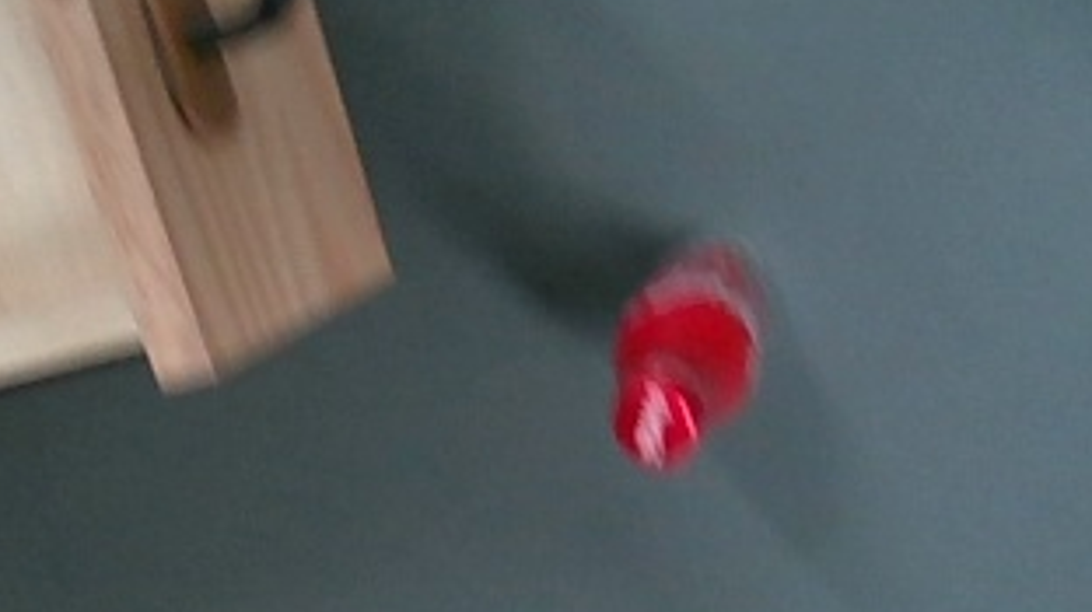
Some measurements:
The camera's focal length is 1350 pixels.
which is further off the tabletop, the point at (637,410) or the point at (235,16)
the point at (235,16)
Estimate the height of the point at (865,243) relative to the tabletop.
about 0.0 cm
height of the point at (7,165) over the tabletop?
about 21.5 cm
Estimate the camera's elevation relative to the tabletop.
about 59.0 cm
